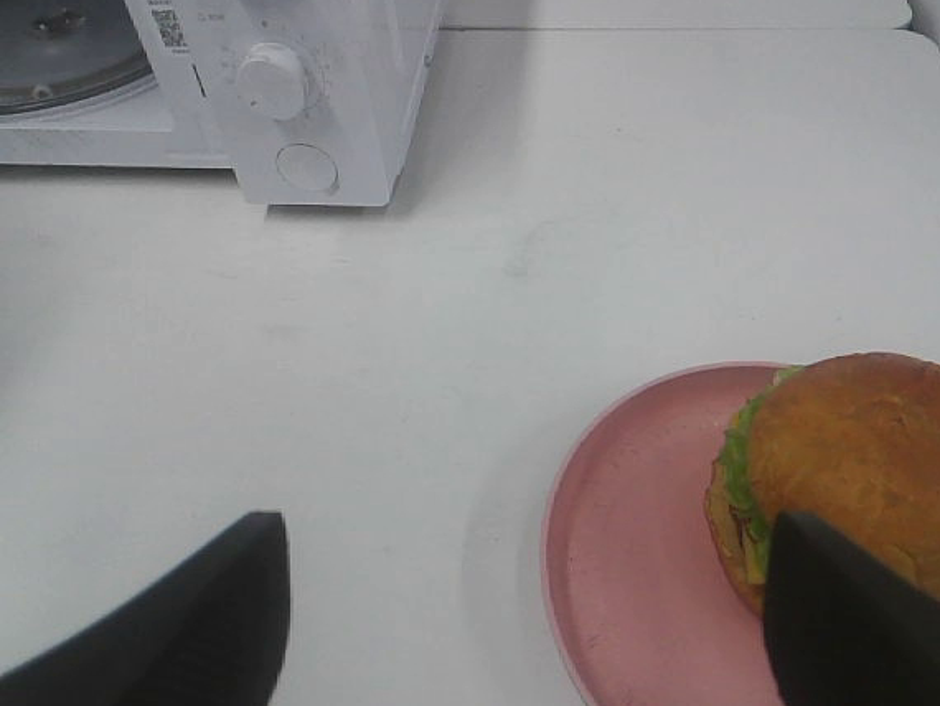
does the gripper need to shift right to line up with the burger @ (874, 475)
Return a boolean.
true

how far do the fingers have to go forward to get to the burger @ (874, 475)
The burger @ (874, 475): 0.158 metres.

